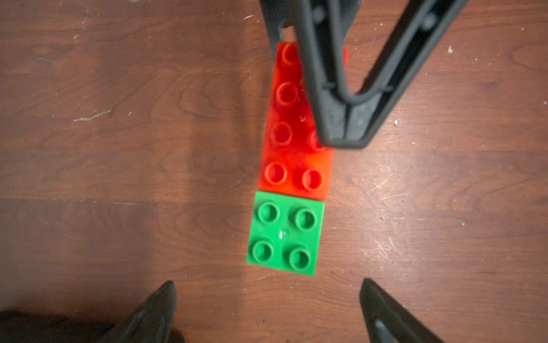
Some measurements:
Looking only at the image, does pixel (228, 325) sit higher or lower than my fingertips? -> Lower.
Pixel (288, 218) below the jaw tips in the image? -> No.
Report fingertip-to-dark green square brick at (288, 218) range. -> Approximately 36 millimetres.
